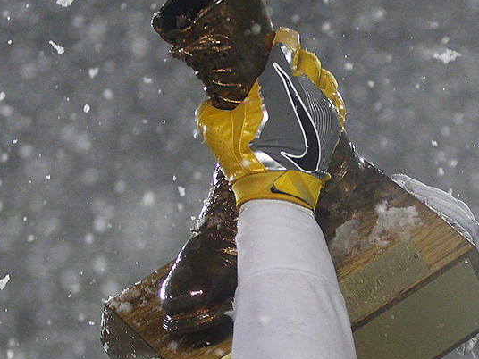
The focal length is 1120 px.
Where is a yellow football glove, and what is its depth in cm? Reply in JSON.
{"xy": [279, 128], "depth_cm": 92.1}
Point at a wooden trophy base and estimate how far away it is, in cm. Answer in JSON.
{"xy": [377, 288], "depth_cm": 96.8}
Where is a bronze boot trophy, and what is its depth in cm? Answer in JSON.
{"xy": [351, 212], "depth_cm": 103.8}
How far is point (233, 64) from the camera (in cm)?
92.9
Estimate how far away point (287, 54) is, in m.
0.962
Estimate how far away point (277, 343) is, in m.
0.799
